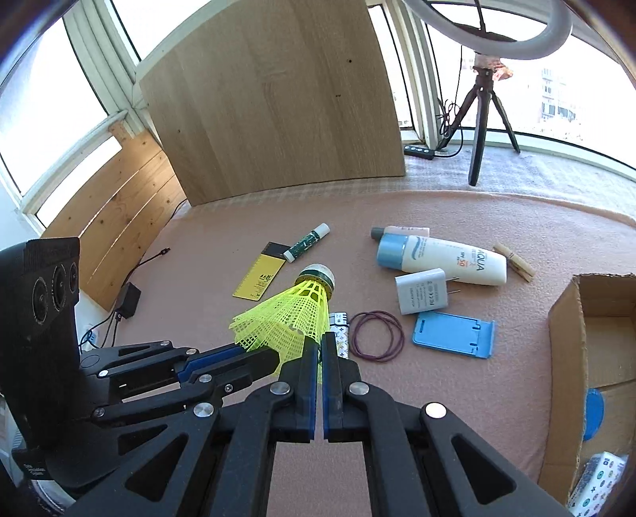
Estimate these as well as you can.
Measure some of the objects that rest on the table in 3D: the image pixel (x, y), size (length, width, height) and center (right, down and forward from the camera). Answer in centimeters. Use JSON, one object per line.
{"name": "white power adapter", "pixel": [425, 290], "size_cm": [4.8, 2.6, 3.5], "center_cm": [9.9, 3.5, 21.6]}

